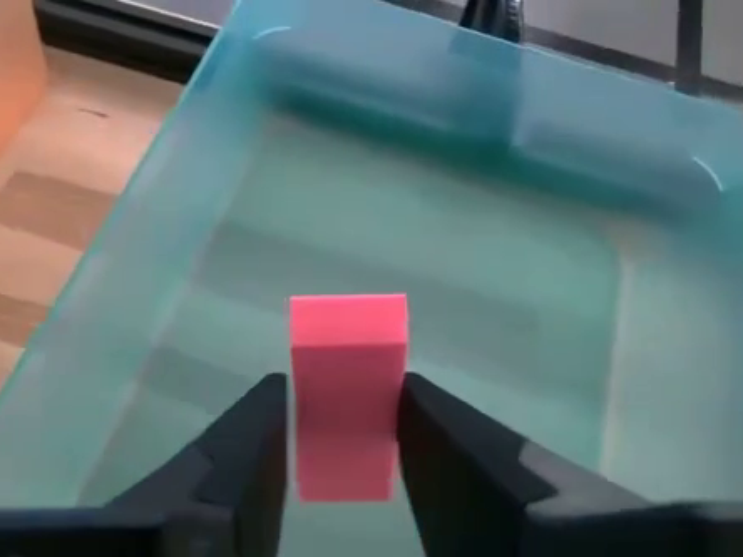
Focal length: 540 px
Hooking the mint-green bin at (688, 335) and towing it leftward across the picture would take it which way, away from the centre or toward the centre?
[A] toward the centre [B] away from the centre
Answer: A
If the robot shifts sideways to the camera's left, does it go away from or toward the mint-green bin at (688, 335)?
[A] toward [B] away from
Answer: B
